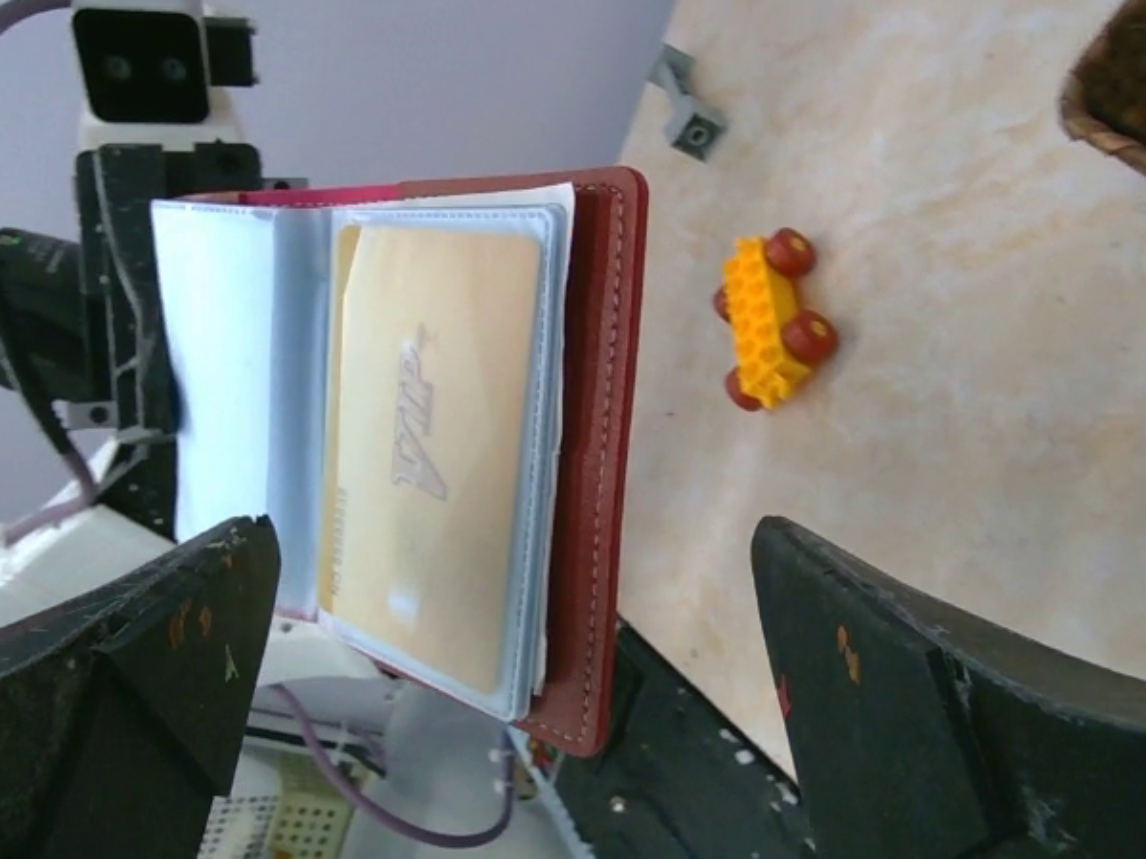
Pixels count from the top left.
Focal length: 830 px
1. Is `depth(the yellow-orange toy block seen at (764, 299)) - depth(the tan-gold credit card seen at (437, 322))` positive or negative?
positive
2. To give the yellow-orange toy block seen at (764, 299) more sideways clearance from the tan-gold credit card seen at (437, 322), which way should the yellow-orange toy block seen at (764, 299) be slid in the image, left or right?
right
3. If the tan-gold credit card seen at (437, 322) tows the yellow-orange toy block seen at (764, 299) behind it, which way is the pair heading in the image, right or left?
left
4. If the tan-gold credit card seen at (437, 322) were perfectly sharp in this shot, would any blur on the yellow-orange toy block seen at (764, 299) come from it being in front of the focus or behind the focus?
behind the focus
